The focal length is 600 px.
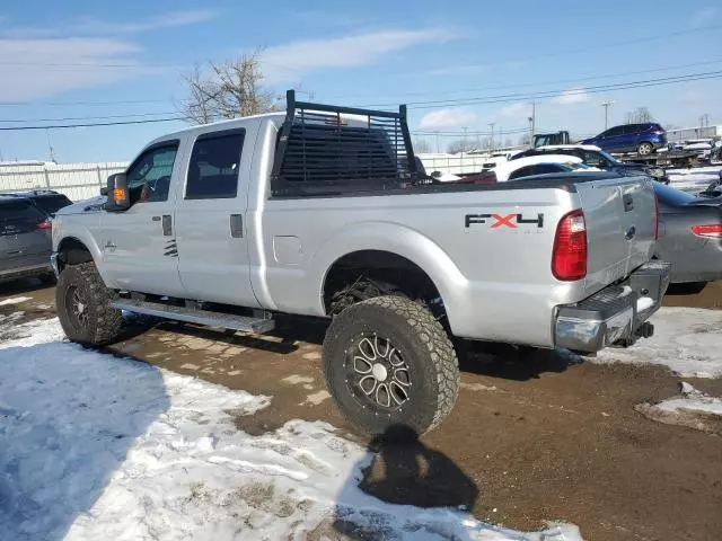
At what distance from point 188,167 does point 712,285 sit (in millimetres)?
6472

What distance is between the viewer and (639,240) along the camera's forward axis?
4.03 metres

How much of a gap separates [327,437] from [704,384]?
9.28 ft

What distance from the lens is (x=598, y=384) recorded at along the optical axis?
181 inches

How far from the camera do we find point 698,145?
3744cm

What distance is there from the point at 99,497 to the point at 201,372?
2.15 metres

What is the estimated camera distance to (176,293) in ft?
17.9

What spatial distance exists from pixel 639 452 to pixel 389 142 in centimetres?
340

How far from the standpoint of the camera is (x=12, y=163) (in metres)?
44.2

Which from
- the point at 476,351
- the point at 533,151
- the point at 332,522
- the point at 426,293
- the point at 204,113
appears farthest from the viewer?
the point at 204,113

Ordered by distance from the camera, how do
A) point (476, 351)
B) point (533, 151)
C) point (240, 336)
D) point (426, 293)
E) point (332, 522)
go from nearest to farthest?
point (332, 522) < point (426, 293) < point (476, 351) < point (240, 336) < point (533, 151)

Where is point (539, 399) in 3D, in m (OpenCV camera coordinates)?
(1.33, 0.96, 4.41)

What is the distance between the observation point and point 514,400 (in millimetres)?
4422

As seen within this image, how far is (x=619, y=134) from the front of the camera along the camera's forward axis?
29.7m

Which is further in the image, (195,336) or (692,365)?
(195,336)

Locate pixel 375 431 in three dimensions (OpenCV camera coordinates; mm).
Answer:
(91, 1035, 3834)

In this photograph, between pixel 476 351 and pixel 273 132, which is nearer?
pixel 273 132

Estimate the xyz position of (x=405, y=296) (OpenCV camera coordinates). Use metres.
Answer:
(0.31, 0.18, 4.13)

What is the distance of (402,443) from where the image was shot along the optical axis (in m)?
3.78

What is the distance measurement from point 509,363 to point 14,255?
868 centimetres

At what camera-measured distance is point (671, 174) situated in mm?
26375

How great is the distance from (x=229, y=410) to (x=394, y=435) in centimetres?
140
